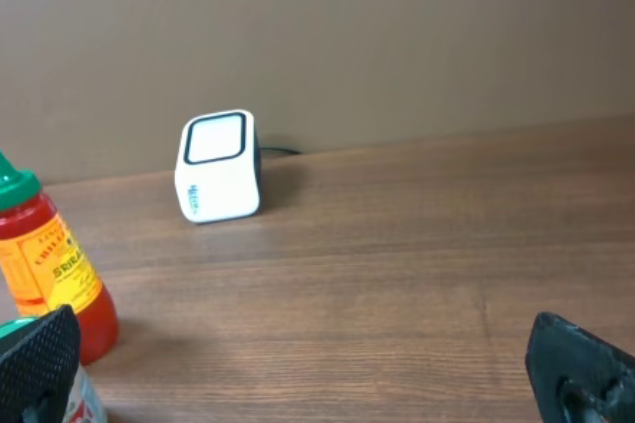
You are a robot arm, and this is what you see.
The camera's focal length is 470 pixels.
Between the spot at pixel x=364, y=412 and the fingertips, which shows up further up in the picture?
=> the fingertips
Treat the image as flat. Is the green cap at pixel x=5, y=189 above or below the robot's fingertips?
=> above
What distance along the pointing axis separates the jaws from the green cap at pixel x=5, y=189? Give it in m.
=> about 0.192 m
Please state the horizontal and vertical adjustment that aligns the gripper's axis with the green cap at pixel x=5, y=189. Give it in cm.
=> 19.5 cm to the left and 6.9 cm down
